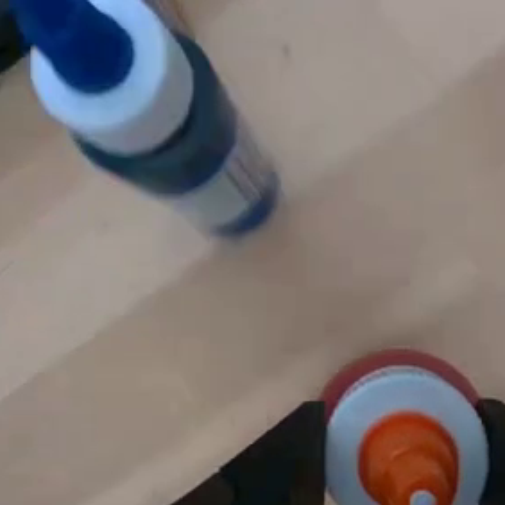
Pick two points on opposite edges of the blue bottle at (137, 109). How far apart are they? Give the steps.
Real size ~ 3.3 cm
Edge pixels: (85, 154), (204, 54)
Size in pixels = sqrt((204 - 85)**2 + (154 - 54)**2) = 155 px
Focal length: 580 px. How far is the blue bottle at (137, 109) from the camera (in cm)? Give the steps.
Depth = focal length * real size / size in pixels = 580 * 3.3 / 155 = 12.3 cm
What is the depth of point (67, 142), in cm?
21.3
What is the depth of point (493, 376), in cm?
19.5
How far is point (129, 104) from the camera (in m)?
0.111
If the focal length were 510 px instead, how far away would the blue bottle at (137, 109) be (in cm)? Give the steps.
Depth = focal length * real size / size in pixels = 510 * 3.3 / 155 = 10.9 cm
